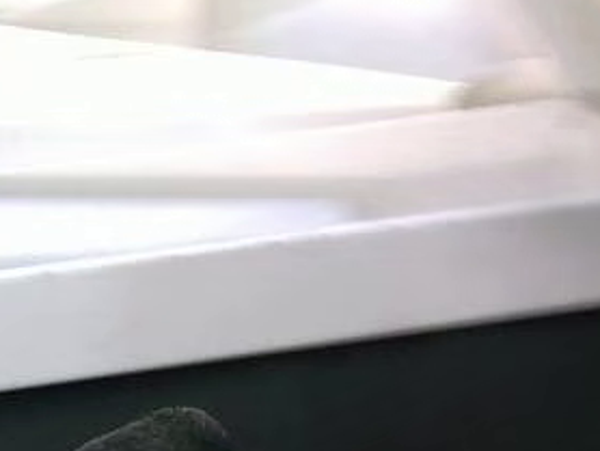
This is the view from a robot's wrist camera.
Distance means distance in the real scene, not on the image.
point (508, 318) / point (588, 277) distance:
28 mm
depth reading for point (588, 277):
196 mm
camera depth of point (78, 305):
199 mm
